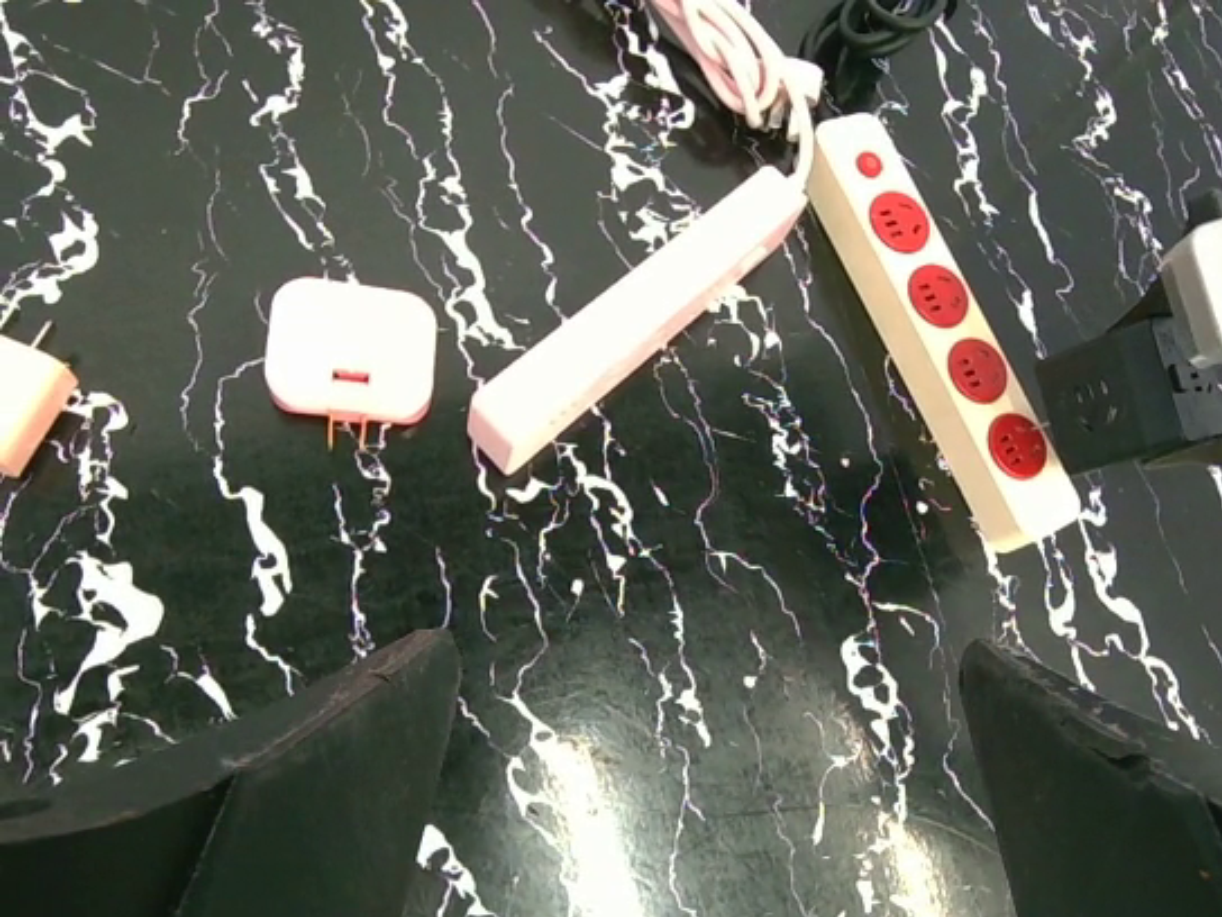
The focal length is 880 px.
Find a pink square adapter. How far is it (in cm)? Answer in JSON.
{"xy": [351, 347], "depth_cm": 36.1}
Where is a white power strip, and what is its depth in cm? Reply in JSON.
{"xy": [940, 342], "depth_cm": 45.7}
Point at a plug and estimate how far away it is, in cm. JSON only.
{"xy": [37, 383], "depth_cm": 31.1}
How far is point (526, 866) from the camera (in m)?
0.354
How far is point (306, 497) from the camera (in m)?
0.357
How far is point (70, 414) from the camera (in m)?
0.334
